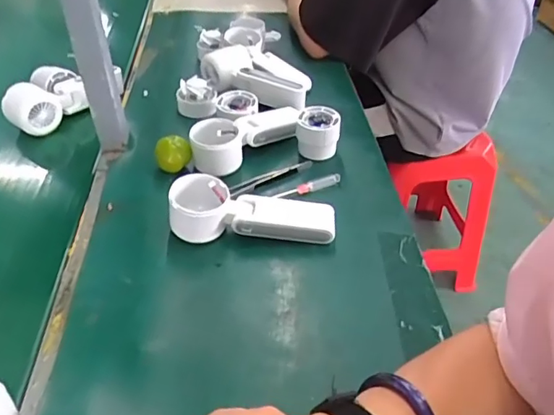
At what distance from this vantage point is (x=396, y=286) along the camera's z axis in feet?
1.53

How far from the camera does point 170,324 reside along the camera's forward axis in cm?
44.1

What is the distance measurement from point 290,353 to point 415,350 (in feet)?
0.35

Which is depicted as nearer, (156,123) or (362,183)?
(362,183)

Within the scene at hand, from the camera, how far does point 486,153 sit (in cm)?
112.5

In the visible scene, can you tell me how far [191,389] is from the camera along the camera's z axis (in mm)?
403

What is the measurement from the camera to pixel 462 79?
0.96 m

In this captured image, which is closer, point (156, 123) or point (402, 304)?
point (402, 304)

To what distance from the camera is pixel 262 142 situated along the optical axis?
62.2 centimetres

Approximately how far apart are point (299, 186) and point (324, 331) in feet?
0.65

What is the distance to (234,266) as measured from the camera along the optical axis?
19.80 inches

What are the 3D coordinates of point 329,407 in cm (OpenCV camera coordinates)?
(3.1, 11.9, 29.3)

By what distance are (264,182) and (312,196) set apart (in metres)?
0.06

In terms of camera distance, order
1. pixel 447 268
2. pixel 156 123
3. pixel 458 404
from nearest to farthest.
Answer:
pixel 458 404, pixel 156 123, pixel 447 268

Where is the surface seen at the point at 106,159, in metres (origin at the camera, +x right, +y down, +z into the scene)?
(-0.210, -0.059, 0.630)

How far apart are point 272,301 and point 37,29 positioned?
130.7 cm

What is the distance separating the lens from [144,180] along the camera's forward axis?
1.976 ft

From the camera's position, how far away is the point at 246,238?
1.704 feet

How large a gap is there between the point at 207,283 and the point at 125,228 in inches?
4.76

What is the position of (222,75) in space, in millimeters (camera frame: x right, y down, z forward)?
(-79, -192, 725)

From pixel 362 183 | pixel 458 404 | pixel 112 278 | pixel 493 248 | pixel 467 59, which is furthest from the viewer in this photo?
pixel 493 248

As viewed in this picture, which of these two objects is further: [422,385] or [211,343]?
[211,343]

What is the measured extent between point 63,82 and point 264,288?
0.45 m
